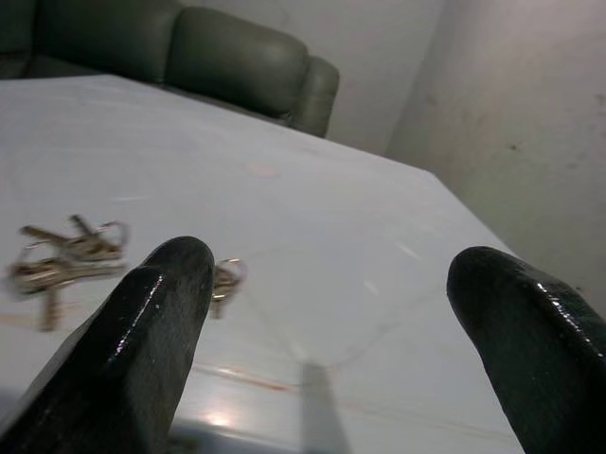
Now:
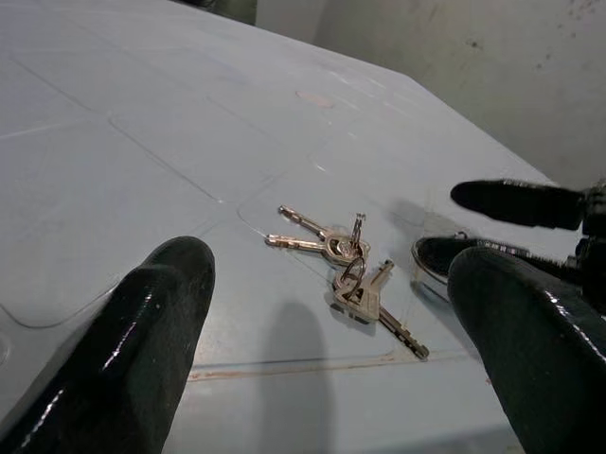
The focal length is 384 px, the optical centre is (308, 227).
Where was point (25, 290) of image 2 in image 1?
out of view
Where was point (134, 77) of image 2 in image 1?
[91, 136]
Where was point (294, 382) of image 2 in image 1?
out of view
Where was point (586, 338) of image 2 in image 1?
on the gripper
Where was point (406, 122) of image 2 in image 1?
[365, 199]
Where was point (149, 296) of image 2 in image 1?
on the gripper
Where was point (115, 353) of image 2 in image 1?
on the gripper
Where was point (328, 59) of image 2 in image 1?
[336, 151]
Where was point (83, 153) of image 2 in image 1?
out of view
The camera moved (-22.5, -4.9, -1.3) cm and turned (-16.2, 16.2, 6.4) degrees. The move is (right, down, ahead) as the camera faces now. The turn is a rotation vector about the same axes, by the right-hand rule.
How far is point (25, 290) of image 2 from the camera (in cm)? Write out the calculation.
In image 1: out of view, so can't triangulate
Depth by eye ≈ 13.1 cm
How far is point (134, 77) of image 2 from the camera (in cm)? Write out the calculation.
In image 1: (91, 136)
Lens distortion: small
Without the rotation = (91, 136) rotated by (16.2, -16.2, -6.4) degrees = (-152, 8)
Disparity in x = -152 − 134 = -286 px
Pixels from centre = -152 − 308 = -460 px
Depth = (focal length × move right − pixels from centre × move ahead) / disparity = (384 × (-22.5) − (-460) × (-1.3)) / (-286) = (-8640 − 598) / (-286) = -9238 / (-286) = 32.3 cm
